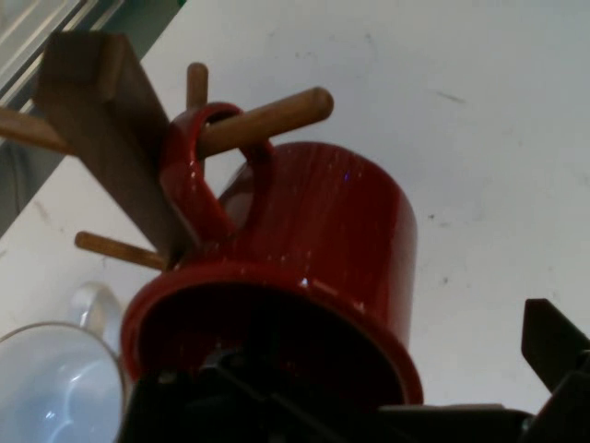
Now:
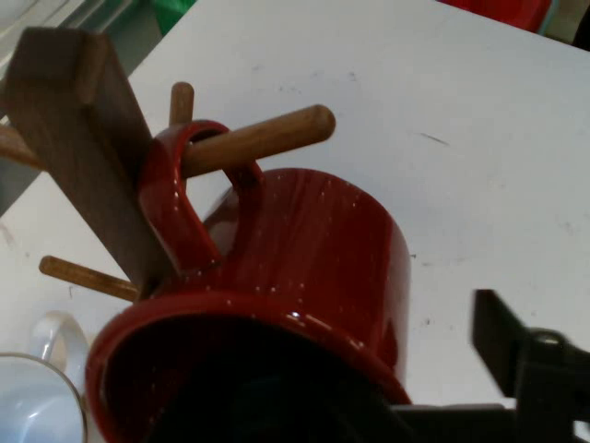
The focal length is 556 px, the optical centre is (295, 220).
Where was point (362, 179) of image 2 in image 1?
[379, 143]
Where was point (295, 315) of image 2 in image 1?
[303, 281]
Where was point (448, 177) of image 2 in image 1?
[464, 138]
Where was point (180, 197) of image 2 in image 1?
[196, 177]
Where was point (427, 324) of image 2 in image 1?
[445, 283]
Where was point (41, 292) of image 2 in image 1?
[76, 264]
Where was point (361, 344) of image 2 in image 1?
[363, 306]
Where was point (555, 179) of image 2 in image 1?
[572, 135]
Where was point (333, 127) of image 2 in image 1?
[332, 107]
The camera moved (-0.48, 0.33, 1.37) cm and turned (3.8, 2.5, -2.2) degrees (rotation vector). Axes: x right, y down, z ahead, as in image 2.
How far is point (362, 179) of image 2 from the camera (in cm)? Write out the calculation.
In image 1: (379, 143)
Lens distortion: small
With the camera's turn undone = (379, 143) rotated by (-3.8, -2.5, 2.2) degrees = (356, 183)
Disparity in x = 356 − 362 = -6 px, too small to triangulate
Depth by eye ≈ 48.7 cm
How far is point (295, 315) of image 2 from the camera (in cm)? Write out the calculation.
In image 1: (303, 281)
Lens distortion: small
With the camera's turn undone = (303, 281) rotated by (-3.8, -2.5, 2.2) degrees = (276, 318)
Disparity in x = 276 − 295 = -19 px
Pixels from centre = 276 − 295 = -19 px
Depth = (focal length × move right − pixels from centre × move ahead) / disparity = (556 × (-0.48) − (-19) × 1.37) / (-19) = (-266.88 − (-26.03)) / (-19) = -240.85 / (-19) = 12.7 cm
